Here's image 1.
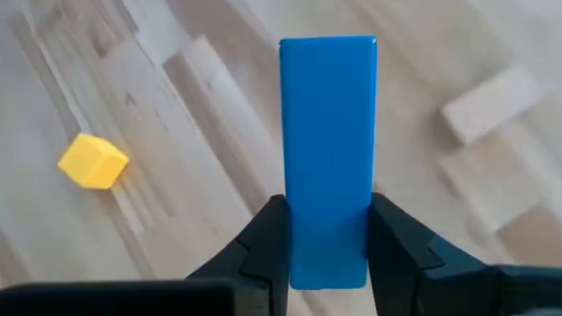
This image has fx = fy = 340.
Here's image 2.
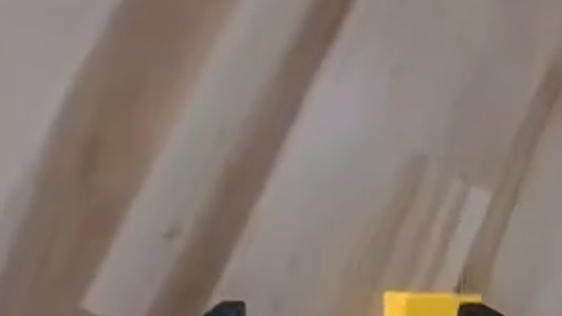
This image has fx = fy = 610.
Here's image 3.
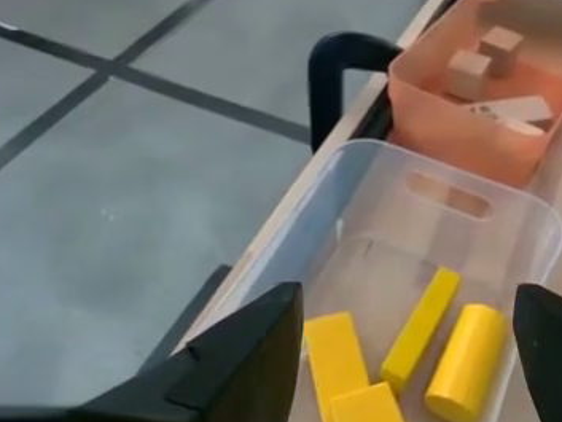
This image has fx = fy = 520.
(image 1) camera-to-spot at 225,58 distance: 10.9 inches.
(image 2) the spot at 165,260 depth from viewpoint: 9.4 inches.
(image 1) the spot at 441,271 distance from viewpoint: 2.4 inches.
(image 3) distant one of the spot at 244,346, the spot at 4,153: The spot at 4,153.
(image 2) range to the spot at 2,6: 10.1 inches.
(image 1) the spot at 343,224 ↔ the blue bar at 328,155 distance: 0.8 inches.
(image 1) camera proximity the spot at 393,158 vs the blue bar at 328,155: The blue bar at 328,155.
